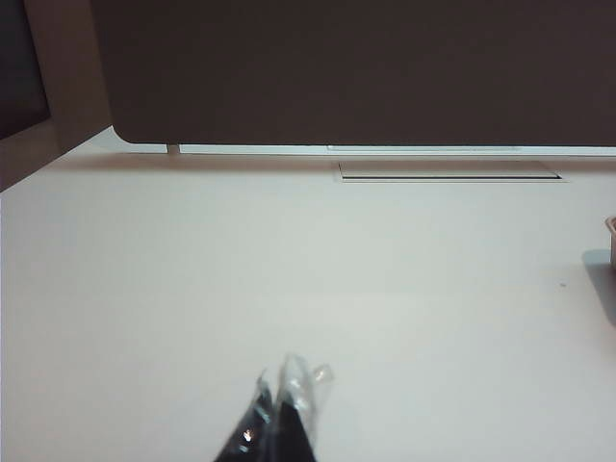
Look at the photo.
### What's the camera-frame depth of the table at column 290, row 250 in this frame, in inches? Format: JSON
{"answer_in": 19.8}

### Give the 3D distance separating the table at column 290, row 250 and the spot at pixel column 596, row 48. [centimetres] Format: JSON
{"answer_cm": 66.1}

